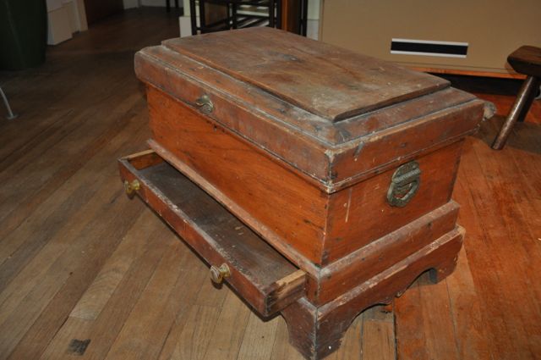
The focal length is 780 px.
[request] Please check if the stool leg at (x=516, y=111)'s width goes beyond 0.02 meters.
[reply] Yes.
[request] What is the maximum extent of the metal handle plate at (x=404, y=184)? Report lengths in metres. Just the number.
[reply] 0.1
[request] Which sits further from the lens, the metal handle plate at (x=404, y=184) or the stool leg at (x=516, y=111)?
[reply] stool leg
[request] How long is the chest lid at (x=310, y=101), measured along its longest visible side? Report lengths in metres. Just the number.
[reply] 0.6
